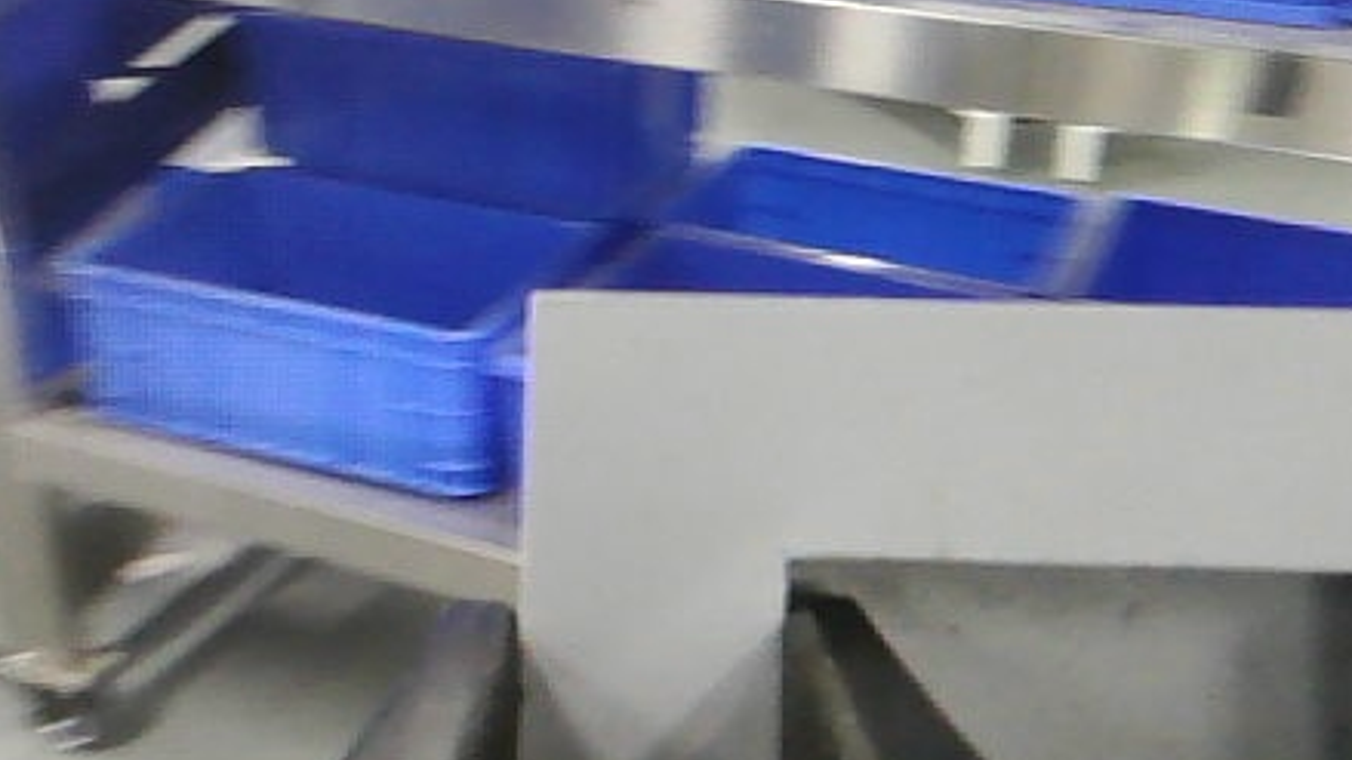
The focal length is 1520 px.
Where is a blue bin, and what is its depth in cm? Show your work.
Pixel: (475, 124)
Edge pixels: (259, 93), (692, 154)
Size in the image = sqrt((692 - 259)**2 + (154 - 93)**2) = 437 px
Real size ~ 48.5 cm
Distance from the camera = focal length * real size / size in the image = 1520 * 48.5 / 437 = 168.7 cm
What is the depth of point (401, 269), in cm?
166.5
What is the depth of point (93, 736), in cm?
161.1
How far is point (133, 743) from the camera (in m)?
1.62
